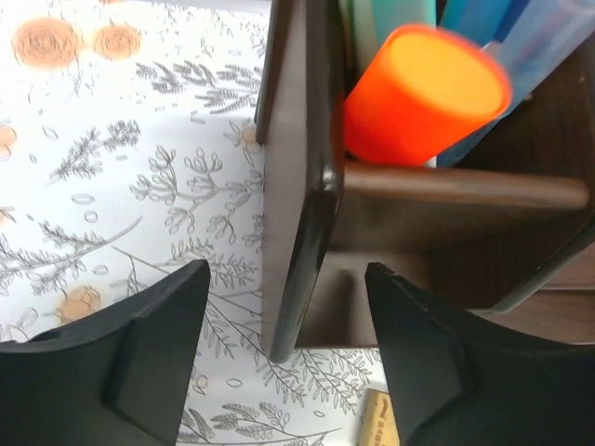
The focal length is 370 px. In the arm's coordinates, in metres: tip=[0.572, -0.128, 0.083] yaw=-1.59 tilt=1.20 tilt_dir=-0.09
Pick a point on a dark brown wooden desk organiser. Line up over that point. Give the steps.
Dark brown wooden desk organiser: pixel (469, 225)
Spot straight below the gripper: (286, 270)
Error right in the image: about 0.055 m
Error up in the image: about 0.009 m
Image right, in the arm's axes = (cos(yaw), sin(yaw)) = (cos(-1.59), sin(-1.59)) = (-0.019, -1.000)
Image up, in the arm's axes = (-sin(yaw), cos(yaw)) = (1.000, -0.019)
Move = error right * image right + error up * image up = 0.055 * (-0.019, -1.000) + 0.009 * (1.000, -0.019) = (0.008, -0.055) m
Target = tip + move = (0.572, -0.128) + (0.008, -0.055) = (0.580, -0.183) m
Length of the move = sqrt(0.008^2 + (-0.055)^2) = 0.056 m
Lined up already (within 0.02 m)? 0.056 >= 0.02, so no
